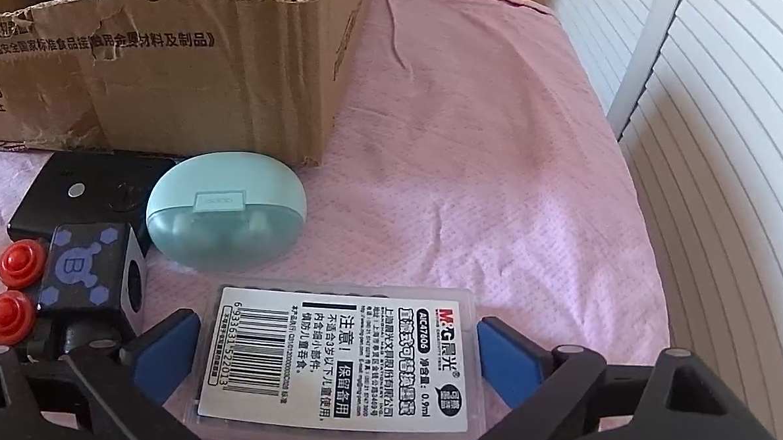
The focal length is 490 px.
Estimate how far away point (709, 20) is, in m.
0.350
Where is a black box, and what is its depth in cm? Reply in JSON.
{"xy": [88, 196], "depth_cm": 18.3}
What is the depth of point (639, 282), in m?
0.168
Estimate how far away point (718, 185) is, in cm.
34.5
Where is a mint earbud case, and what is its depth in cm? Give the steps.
Position in the image: (228, 210)
Opposite edges: (147, 211), (306, 211)
Apparent size = 306 − 147 = 159 px
True size ≈ 5.8 cm
Depth = focal length × true size ÷ apparent size = 490 × 5.8 ÷ 159 = 17.9 cm
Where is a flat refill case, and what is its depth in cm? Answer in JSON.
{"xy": [336, 360], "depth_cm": 14.1}
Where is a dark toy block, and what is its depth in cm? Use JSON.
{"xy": [88, 274], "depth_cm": 13.7}
